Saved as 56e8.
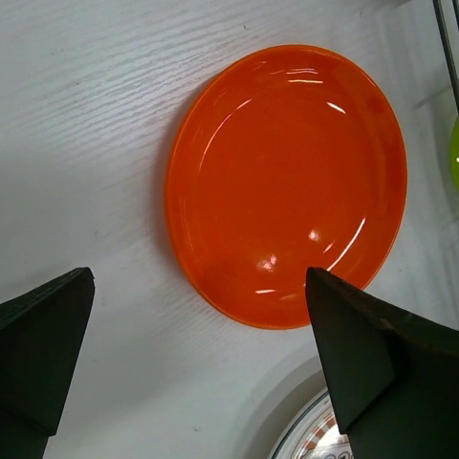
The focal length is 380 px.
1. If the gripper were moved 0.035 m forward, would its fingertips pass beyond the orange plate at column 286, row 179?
no
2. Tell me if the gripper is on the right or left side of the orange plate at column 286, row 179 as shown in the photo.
left
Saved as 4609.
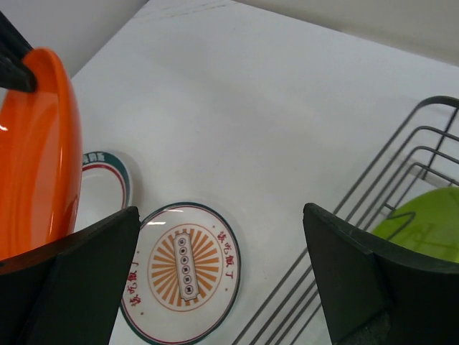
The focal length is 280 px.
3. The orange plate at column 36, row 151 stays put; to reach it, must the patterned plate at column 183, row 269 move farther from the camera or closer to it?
closer
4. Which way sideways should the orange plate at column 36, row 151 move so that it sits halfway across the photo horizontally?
right
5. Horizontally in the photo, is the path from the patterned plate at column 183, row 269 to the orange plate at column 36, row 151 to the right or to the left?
left
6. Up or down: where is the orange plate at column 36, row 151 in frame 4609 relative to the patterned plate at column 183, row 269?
up
